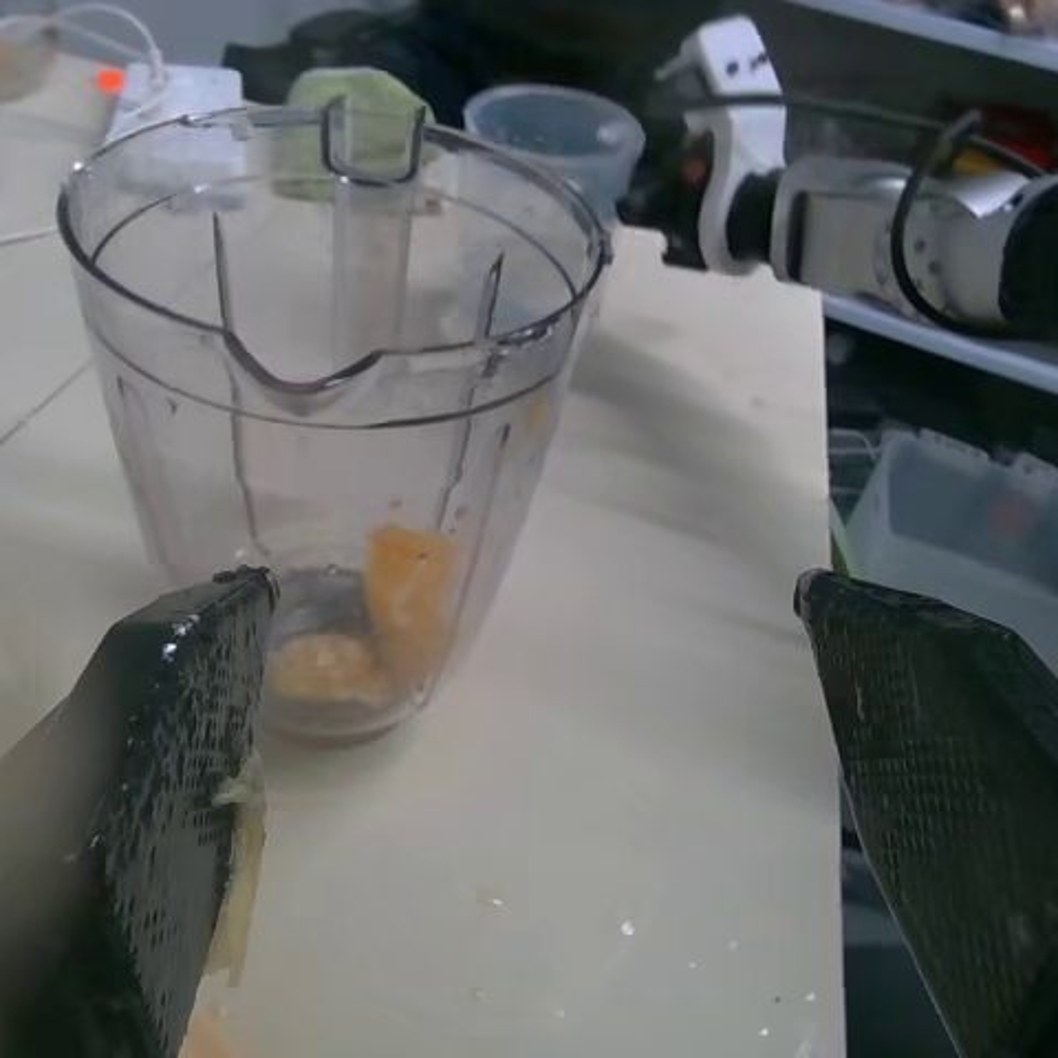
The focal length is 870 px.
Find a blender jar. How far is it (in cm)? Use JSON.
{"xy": [333, 296], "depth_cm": 28.0}
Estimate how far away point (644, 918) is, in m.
0.27
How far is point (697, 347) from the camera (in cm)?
53.1
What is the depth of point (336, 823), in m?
0.28
